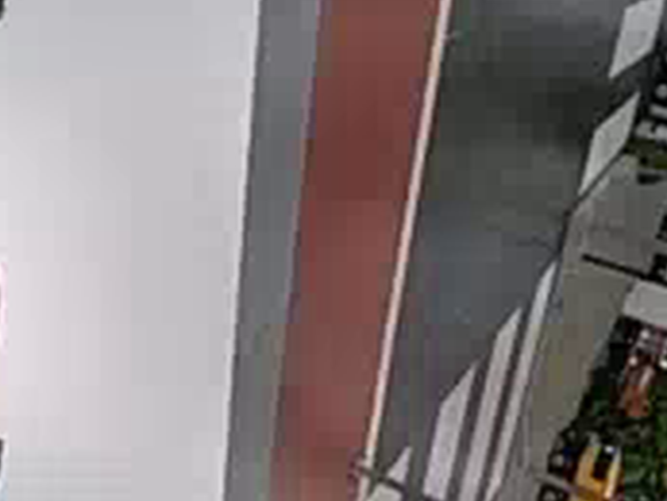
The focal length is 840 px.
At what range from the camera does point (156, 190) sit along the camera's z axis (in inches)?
16.43

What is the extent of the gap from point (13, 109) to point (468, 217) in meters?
3.88

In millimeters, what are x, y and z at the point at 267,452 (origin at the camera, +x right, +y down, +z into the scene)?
(-217, 665, 2771)

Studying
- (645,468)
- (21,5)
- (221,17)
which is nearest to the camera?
(21,5)

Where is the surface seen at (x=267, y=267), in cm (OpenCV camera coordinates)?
(-18.7, 4.7, 237.4)

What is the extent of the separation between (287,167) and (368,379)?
143.6 centimetres

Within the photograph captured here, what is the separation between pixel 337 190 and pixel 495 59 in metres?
1.46

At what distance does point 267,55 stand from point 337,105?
1.487 feet

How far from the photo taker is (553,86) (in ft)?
16.17

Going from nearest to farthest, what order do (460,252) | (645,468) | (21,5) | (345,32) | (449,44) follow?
(21,5), (345,32), (449,44), (460,252), (645,468)

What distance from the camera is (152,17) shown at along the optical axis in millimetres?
371

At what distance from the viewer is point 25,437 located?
1.282ft

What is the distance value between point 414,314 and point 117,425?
335.8 centimetres

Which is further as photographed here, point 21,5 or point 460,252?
point 460,252

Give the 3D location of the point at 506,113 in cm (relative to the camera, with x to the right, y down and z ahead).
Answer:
(87.1, -69.2, 419.0)

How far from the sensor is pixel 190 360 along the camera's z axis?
0.50 m

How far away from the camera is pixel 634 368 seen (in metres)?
12.13

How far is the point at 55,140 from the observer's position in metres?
0.35

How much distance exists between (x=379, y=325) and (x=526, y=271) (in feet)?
8.71

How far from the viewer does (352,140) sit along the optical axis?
2.65 m

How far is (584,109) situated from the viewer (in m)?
5.97

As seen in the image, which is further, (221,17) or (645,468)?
(645,468)

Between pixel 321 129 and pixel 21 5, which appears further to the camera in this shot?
pixel 321 129
